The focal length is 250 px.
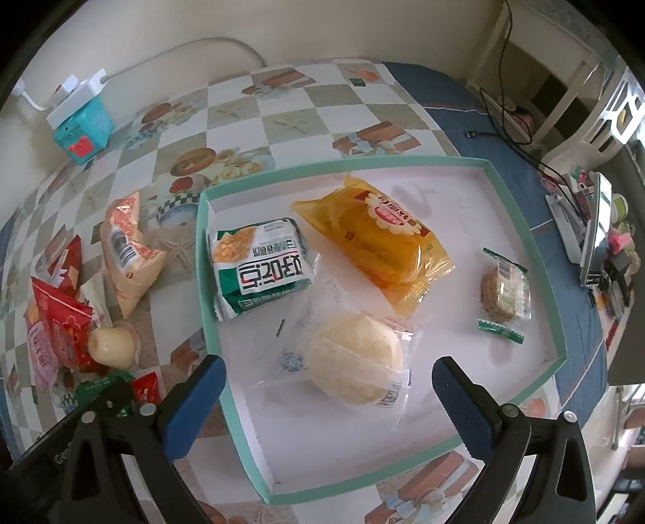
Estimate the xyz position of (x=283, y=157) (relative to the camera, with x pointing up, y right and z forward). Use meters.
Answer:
(0.122, -0.041, 0.214)

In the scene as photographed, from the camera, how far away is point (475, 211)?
0.703 ft

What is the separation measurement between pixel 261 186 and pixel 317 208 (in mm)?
57

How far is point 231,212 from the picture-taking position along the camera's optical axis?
18.8cm

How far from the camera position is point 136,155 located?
0.689 ft

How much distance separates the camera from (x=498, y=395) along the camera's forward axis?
163mm

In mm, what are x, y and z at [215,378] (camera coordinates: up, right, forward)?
(-39, -46, 90)

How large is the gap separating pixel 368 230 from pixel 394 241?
18 mm

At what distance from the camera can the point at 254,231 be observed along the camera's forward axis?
0.518 ft

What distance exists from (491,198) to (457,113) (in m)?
0.178

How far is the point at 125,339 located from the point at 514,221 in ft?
1.226

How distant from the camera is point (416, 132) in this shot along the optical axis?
0.796 feet

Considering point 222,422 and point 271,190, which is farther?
point 271,190

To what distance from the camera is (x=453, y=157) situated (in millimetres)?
198

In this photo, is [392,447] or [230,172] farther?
[230,172]

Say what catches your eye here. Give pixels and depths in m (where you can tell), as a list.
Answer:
- small cookie (503, 294): 0.166 m
- clear-wrapped bun (354, 367)
- teal box (85, 129)
- green-and-white packet (262, 266): 0.151 m
- teal-rimmed tray (203, 269): 0.150 m
- yellow pack (374, 241): 0.150 m

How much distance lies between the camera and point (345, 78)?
271 mm

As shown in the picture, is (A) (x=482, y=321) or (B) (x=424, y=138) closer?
(A) (x=482, y=321)
